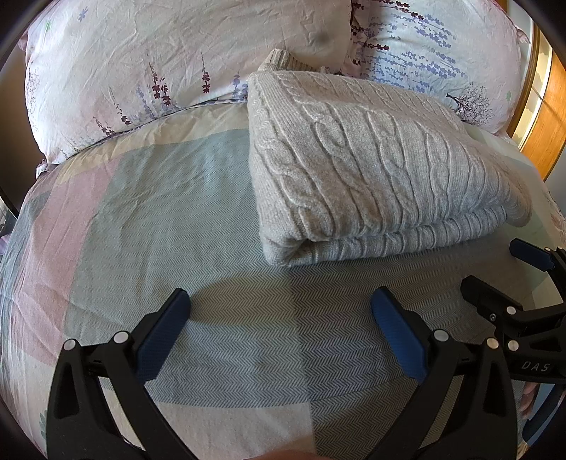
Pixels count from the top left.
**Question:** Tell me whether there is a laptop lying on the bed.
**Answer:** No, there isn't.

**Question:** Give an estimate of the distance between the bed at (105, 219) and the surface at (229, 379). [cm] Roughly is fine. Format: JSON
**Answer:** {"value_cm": 18}

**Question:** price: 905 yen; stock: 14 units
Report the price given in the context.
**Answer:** 905 yen

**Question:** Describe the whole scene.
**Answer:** A cream cable-knit garment lies on a bed covered with a checked fabric in muted grey, beige and pink. Behind it are white pillows with a blue and dark red floral print. Black gripper parts show along the bottom and right edges of the view.

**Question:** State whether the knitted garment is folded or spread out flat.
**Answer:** It is folded.

